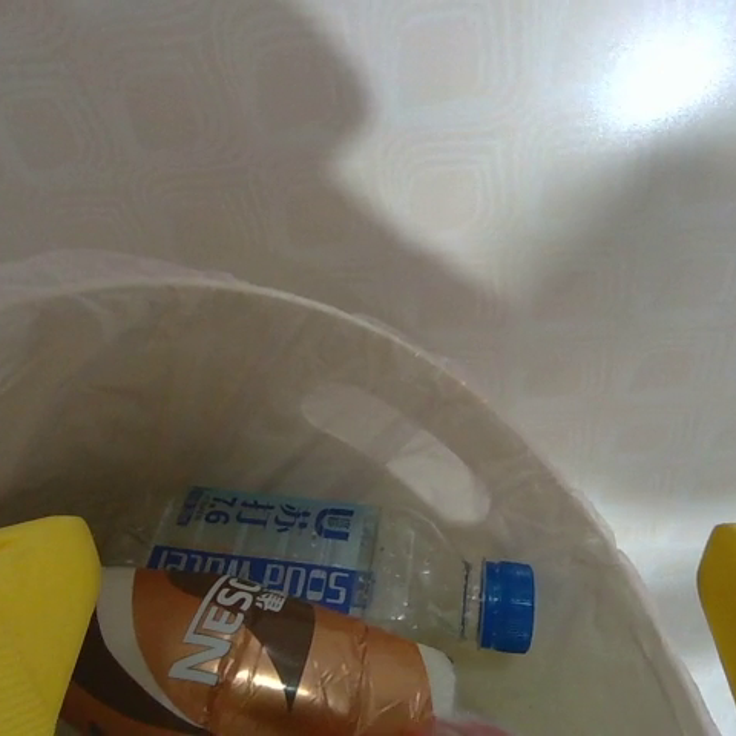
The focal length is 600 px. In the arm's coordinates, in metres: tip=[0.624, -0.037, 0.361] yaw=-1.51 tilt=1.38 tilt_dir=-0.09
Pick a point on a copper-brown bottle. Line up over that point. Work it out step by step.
Copper-brown bottle: at (258, 660)
Spot straight below the gripper: (159, 706)
Error right in the image ≈ 0.018 m
Error up in the image ≈ 0.012 m
Image right, in the arm's axes = (cos(yaw), sin(yaw)) = (cos(-1.51), sin(-1.51)) = (0.061, -0.998)
Image up, in the arm's axes = (-sin(yaw), cos(yaw)) = (0.998, 0.061)
Move = error right * image right + error up * image up = 0.018 * (0.061, -0.998) + 0.012 * (0.998, 0.061) = (0.013, -0.017) m
Goal = tip + move = (0.624, -0.037) + (0.013, -0.017) = (0.637, -0.054) m
Length of the move = sqrt(0.013^2 + (-0.017)^2) = 0.021 m
Lined up to begin with (within 0.02 m)? 0.021 >= 0.02, so no
